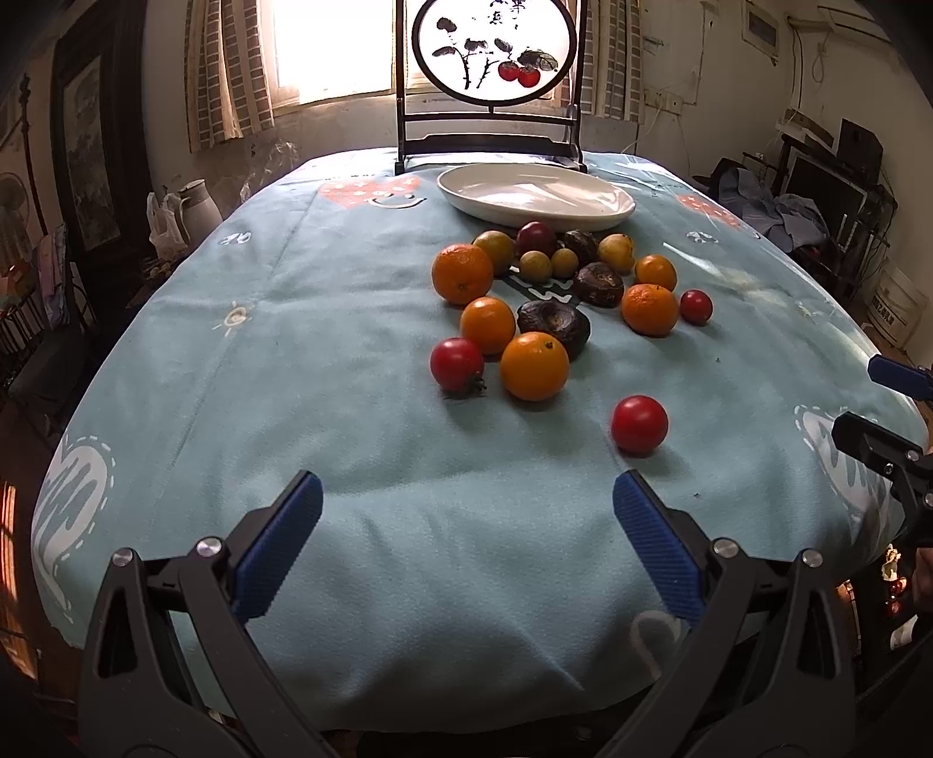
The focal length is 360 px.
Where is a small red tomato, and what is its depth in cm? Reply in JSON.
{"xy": [639, 419], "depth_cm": 16.3}
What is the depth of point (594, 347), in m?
0.234
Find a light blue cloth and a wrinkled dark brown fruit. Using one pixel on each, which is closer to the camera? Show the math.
Light blue cloth: pixel (467, 585), depth ≈ 11.9 cm
Wrinkled dark brown fruit: pixel (549, 316), depth ≈ 22.7 cm
Depths: 11.9 < 22.7
Closer: light blue cloth
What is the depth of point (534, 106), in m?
1.022
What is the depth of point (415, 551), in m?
0.131
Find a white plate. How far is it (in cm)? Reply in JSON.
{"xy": [500, 193], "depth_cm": 45.4}
